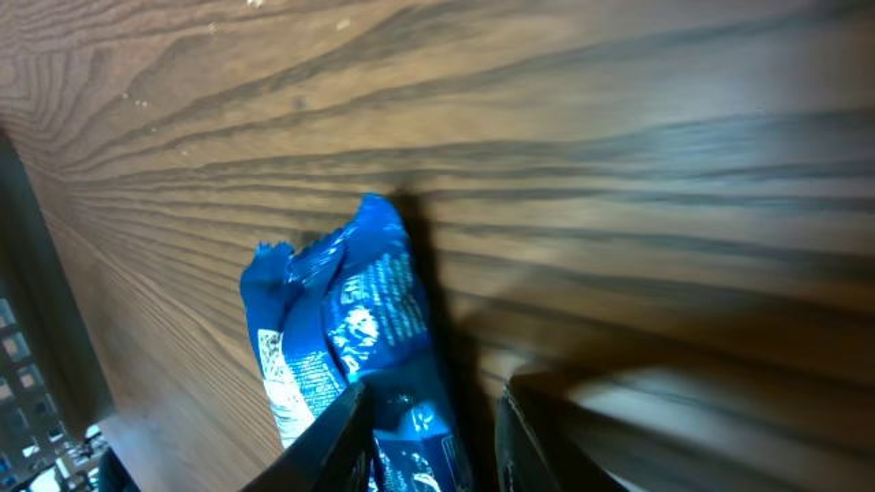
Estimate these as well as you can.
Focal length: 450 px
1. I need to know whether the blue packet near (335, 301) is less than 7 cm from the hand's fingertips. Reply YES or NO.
YES
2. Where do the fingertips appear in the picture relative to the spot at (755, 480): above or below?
above
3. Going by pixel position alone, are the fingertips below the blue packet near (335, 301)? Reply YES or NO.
YES
